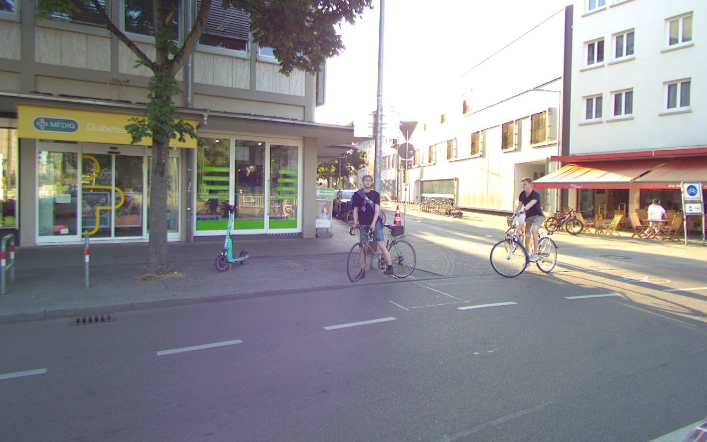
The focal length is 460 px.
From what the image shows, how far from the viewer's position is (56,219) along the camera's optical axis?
518 inches

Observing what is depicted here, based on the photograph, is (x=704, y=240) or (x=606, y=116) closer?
(x=704, y=240)

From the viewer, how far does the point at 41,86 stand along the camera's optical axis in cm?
1055

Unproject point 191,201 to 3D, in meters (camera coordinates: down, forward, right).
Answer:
(-0.51, 12.20, -4.35)

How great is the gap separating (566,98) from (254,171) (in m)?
19.6

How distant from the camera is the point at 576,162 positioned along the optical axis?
81.2 ft

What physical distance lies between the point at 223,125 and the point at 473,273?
24.1 ft

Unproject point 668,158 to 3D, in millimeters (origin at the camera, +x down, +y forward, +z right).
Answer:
(-2762, 21309, 14290)

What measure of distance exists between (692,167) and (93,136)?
21.6 m

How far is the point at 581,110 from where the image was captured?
25.0 m

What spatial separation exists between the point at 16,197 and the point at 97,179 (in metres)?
3.61

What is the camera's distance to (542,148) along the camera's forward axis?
28369 millimetres

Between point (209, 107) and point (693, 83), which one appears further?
point (693, 83)

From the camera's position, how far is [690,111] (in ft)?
67.9

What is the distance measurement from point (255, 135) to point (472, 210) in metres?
28.6

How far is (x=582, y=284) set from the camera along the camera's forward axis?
811 centimetres

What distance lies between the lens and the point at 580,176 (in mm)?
22246

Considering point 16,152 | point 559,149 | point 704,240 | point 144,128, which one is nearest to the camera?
point 144,128

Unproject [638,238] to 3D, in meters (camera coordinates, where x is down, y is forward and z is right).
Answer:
(0.60, 17.65, 10.64)

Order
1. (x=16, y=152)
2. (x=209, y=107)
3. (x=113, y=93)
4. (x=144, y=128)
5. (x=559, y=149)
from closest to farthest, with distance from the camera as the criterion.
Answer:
(x=144, y=128)
(x=16, y=152)
(x=113, y=93)
(x=209, y=107)
(x=559, y=149)

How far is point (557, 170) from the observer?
79.8 feet

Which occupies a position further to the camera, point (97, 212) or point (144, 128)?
point (97, 212)

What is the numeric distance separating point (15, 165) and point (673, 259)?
15.7m
